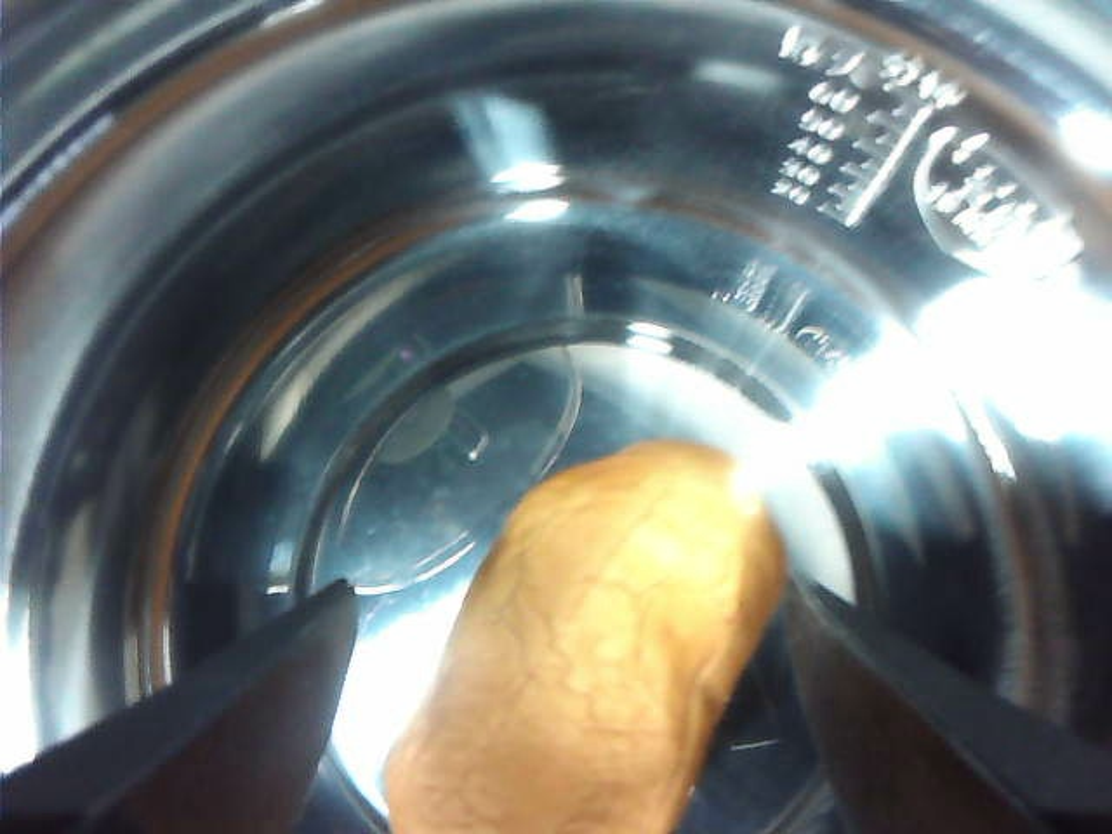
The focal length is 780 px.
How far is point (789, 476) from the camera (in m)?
0.186
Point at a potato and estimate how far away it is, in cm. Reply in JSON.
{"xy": [619, 603], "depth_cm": 11.7}
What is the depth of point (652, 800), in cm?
11.3
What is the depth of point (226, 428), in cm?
18.0
